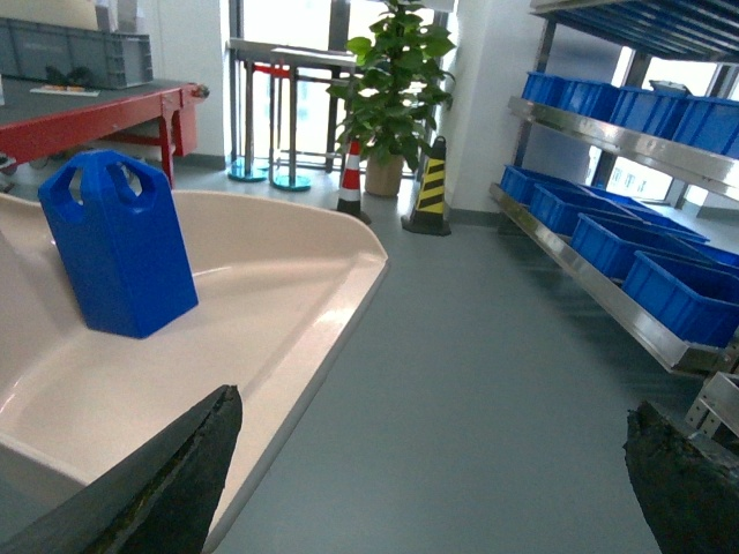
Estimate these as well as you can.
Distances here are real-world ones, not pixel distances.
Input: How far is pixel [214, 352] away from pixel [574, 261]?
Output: 218.7cm
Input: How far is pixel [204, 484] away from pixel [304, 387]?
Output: 12.2cm
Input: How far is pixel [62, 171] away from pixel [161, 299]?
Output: 8.3cm
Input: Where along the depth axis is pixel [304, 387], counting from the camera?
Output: 20.3cm
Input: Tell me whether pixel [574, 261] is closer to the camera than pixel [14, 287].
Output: nope
